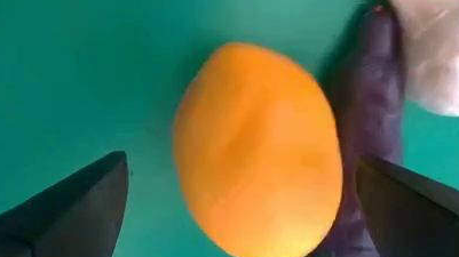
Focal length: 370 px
[request] The dark purple eggplant seen at (x=368, y=128) stays put; if you carried the orange round fruit seen at (x=259, y=151) there, would you move it right or left across the image?
[reply] Right.
[request] Is advancing the gripper 15 millimetres too little to take its fingertips up to the dark purple eggplant seen at (x=368, y=128)? (yes/no)
[reply] Yes.
